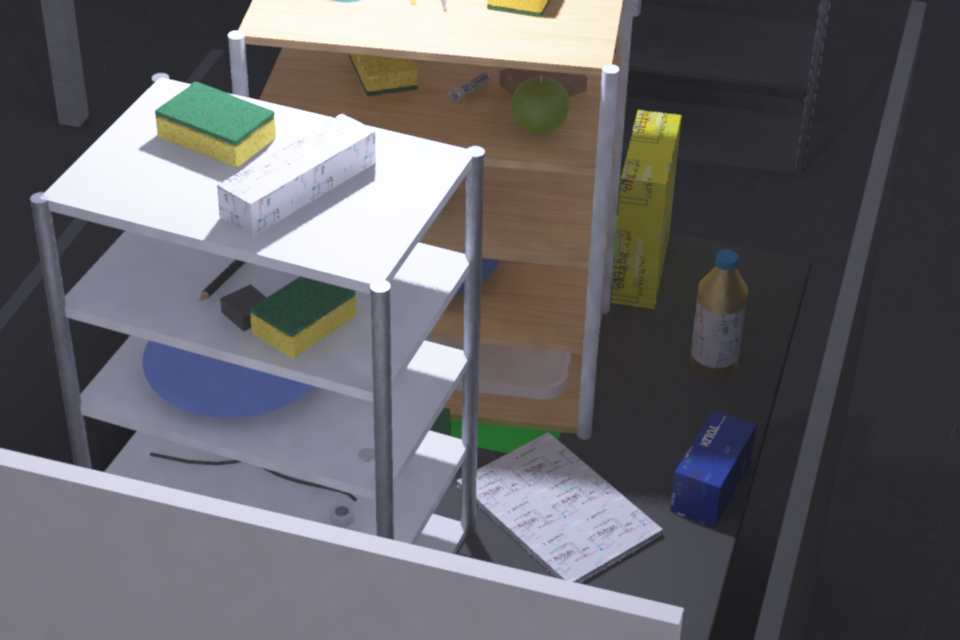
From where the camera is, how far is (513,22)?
219.9 centimetres

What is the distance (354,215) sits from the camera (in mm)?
1880

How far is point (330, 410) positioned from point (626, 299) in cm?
73.8

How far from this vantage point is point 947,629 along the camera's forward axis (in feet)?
10.218

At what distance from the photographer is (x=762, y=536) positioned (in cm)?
327.5

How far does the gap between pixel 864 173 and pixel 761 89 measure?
1.299 ft

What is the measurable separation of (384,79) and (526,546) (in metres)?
0.608

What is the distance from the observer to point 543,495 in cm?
237.2

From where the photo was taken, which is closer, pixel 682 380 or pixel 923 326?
pixel 682 380

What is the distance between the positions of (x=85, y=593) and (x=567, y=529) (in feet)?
2.317

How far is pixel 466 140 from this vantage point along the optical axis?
225.2 centimetres

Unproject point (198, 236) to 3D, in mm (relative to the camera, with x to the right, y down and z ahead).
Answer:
(-280, -83, 1848)

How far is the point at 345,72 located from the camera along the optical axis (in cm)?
236.9

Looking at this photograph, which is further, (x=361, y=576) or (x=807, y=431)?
(x=807, y=431)

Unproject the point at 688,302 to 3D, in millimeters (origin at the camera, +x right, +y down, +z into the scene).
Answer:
(304, -26, 2705)

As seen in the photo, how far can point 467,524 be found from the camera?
2.315 m

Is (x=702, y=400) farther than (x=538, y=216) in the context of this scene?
Yes
